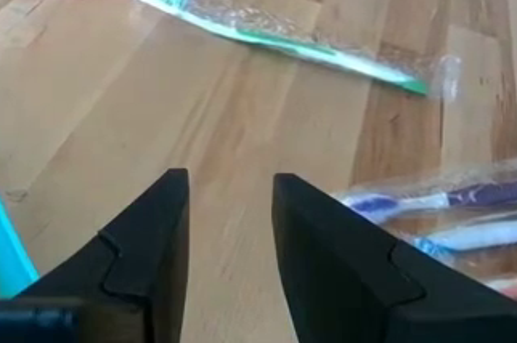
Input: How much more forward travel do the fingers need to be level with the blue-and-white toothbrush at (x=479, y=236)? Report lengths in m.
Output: Approx. 0.108 m
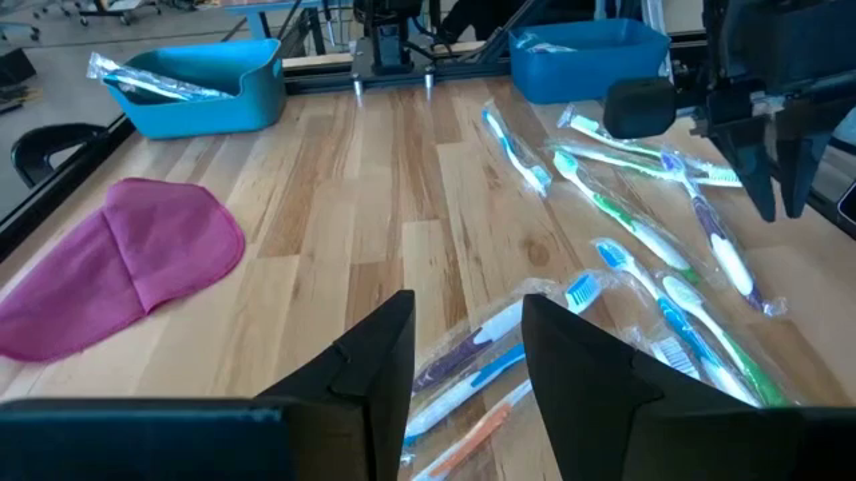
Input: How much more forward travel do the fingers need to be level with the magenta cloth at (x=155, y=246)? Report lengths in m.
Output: Approx. 0.258 m
